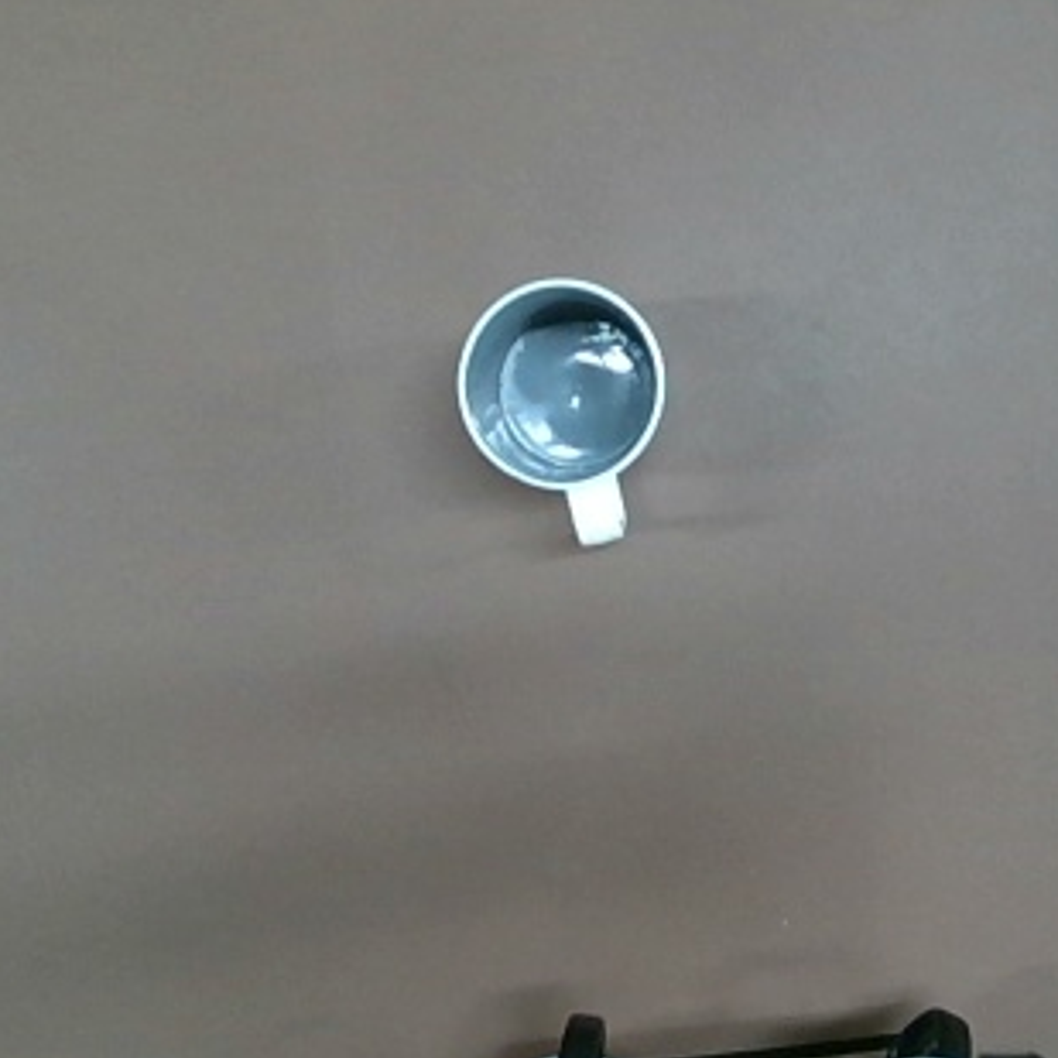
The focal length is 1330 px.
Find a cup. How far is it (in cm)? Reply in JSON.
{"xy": [556, 381], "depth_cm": 60.4}
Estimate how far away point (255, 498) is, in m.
0.625
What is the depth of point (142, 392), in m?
0.620
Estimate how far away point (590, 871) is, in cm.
64.4
